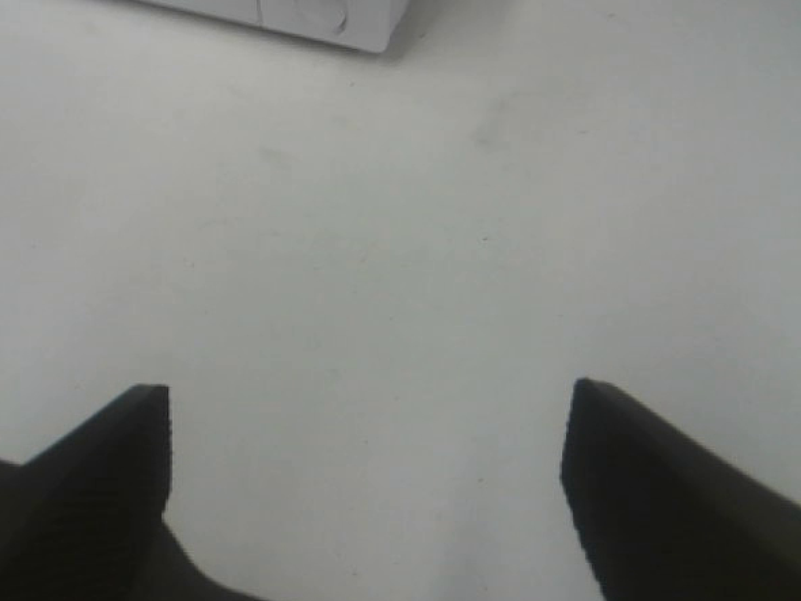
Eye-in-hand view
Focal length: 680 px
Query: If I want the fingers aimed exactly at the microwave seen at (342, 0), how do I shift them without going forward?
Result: left: 0.9 cm / up: 7.0 cm
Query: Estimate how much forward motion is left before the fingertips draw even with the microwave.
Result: 37.9 cm
